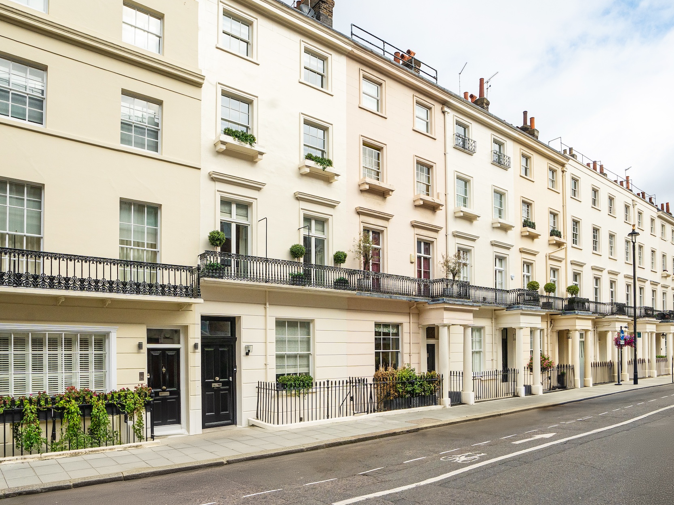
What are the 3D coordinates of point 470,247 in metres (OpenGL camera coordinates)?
(6.18, 0.23, -25.59)

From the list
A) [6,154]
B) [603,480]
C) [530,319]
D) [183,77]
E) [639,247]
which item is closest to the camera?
[603,480]

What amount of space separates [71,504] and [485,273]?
20.8m

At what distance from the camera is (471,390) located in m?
22.6

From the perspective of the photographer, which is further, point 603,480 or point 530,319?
point 530,319

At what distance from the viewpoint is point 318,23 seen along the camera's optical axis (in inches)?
780

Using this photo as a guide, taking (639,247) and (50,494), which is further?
(639,247)

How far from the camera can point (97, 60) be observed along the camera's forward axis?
14856mm

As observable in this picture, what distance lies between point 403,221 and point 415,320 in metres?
3.98

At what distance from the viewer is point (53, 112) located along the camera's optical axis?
14.0 meters

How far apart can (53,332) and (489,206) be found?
19980 millimetres

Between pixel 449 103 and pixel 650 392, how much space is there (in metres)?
17.9

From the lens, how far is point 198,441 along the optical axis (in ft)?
46.2

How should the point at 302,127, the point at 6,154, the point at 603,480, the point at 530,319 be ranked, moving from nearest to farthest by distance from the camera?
the point at 603,480 → the point at 6,154 → the point at 302,127 → the point at 530,319

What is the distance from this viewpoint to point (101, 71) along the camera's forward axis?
14.9m

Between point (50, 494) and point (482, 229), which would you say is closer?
point (50, 494)

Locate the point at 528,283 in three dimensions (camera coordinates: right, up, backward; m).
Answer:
(9.88, -1.60, -28.45)

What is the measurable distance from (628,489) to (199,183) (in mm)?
12843

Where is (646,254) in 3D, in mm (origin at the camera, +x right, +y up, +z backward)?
(25142, -159, -44279)

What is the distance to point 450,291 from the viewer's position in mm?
22506

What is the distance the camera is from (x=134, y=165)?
15.2 m

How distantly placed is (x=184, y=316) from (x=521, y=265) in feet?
63.2

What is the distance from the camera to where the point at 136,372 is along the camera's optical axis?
14.7 meters
